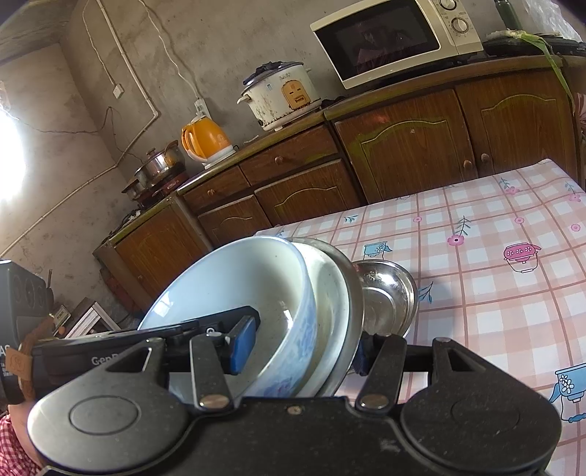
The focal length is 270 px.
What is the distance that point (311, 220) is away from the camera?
721 millimetres

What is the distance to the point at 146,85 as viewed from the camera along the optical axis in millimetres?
1317

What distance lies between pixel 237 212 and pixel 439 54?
89.6 cm

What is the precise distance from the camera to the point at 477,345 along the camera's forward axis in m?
0.244

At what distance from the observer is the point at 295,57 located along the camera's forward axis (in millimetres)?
979

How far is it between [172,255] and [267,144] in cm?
68.9

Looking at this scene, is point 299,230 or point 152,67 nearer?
point 299,230

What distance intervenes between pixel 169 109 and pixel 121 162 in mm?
803

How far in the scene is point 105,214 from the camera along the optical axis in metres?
1.787

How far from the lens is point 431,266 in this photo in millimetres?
385

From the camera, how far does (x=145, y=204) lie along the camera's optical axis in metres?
1.471

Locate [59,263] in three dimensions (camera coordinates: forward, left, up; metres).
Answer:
(1.439, 1.692, -0.047)

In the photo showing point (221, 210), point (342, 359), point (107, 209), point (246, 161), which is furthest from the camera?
point (107, 209)

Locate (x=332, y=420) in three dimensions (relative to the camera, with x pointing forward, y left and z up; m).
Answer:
(0.051, -0.009, -0.035)

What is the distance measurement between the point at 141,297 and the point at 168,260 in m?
0.362

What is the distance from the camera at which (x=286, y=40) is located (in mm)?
934

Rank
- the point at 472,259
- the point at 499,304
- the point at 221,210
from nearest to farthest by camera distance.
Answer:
the point at 499,304
the point at 472,259
the point at 221,210

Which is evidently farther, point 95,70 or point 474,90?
point 95,70

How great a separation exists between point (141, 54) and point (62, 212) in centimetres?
126.3

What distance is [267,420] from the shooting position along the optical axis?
51 millimetres

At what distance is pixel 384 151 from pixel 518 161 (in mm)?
399

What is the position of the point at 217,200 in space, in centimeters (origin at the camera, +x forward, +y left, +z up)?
(106.1, 30.9, 22.6)

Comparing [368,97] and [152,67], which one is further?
[152,67]
